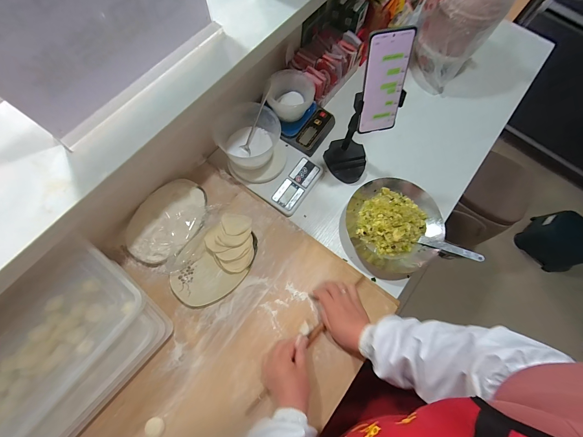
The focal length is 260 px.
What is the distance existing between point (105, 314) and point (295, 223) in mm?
400

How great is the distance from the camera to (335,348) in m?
0.527

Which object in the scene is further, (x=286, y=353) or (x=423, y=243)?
(x=423, y=243)

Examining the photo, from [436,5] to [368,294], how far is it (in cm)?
73.3

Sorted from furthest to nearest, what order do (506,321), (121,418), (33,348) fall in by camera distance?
(506,321) > (121,418) > (33,348)

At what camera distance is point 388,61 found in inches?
16.31

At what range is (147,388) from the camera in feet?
1.643

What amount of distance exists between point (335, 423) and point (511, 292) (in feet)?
4.668

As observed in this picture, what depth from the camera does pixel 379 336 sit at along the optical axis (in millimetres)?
443

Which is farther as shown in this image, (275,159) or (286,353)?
(275,159)

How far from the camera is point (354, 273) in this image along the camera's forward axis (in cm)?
56.6

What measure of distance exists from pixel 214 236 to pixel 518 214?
1213mm

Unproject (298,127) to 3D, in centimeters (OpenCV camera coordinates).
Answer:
(1.9, -23.9, 68.2)

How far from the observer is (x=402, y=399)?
0.565m

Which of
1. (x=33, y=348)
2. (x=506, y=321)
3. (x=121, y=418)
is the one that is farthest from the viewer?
(x=506, y=321)

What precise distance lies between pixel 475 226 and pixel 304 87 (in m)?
0.976

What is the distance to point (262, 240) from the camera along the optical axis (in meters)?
0.593

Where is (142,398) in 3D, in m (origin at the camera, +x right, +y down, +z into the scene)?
(-0.285, 0.345, 0.495)

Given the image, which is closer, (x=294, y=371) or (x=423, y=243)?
(x=294, y=371)

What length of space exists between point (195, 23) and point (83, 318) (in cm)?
50.5

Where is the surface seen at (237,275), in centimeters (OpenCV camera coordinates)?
(-11.8, 12.5, 56.3)

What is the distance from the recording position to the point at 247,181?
2.090 ft

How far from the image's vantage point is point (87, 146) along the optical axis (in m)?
0.358
